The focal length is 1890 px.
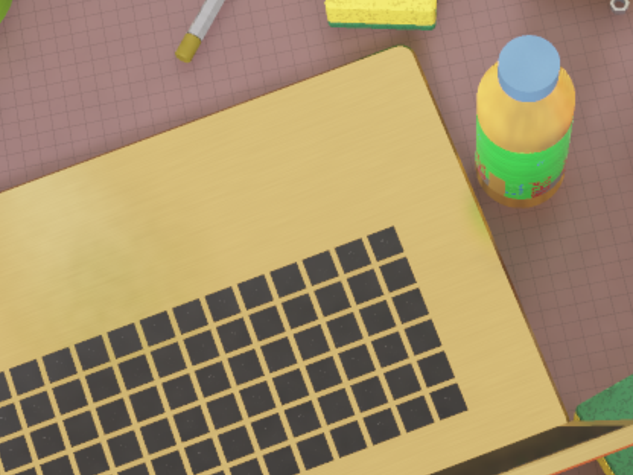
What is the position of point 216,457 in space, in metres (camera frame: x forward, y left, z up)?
(1.003, 0.053, -0.117)

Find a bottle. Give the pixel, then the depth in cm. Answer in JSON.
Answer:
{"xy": [524, 124], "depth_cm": 94.7}

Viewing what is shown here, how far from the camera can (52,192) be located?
1060 mm

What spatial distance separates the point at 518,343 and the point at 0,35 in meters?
0.35

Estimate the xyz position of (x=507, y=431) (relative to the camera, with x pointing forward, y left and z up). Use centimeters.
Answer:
(99.8, -10.1, -10.2)

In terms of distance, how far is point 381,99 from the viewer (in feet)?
3.49

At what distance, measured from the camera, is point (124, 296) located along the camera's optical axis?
103.7cm

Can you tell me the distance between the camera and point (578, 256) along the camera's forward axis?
40.87 inches

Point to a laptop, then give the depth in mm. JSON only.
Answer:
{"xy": [195, 366], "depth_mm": 1022}

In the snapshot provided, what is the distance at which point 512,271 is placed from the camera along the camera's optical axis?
103.8 centimetres

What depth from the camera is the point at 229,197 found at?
3.449 ft

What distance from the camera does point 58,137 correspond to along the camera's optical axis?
1083 millimetres

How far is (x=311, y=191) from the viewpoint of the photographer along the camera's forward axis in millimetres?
1049
